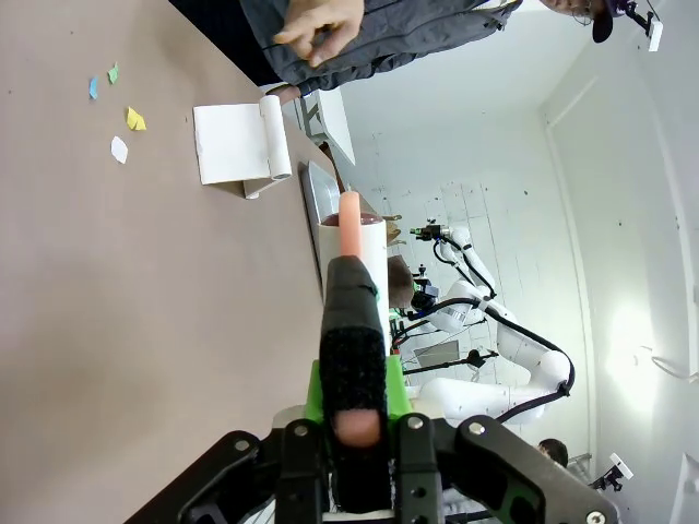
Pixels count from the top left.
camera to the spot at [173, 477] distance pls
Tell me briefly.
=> The depth of the spot at [173, 477] is 0.28 m.
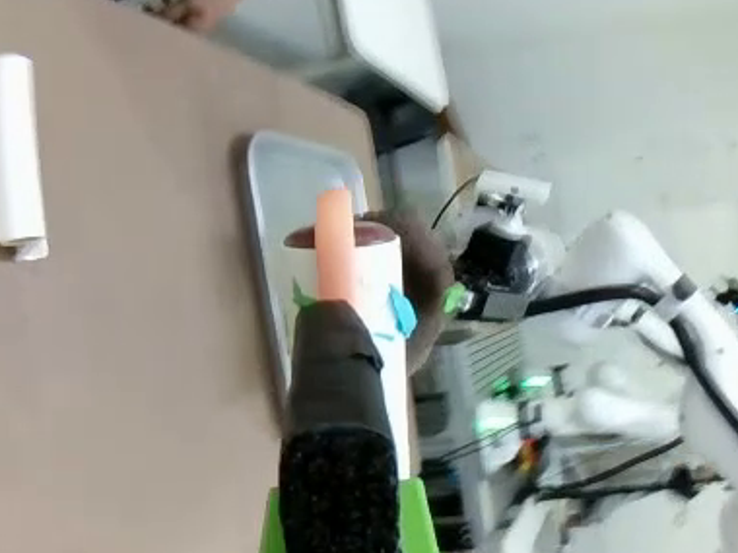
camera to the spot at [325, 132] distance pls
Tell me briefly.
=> The depth of the spot at [325, 132] is 0.99 m.
